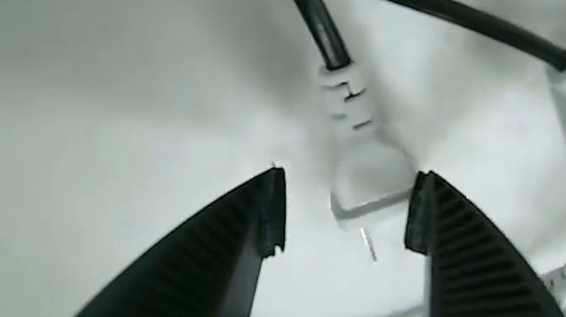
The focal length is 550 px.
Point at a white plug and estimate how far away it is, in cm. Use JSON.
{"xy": [375, 174], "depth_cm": 12.7}
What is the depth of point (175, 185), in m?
0.144
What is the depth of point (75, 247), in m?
0.157
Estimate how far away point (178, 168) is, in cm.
14.1
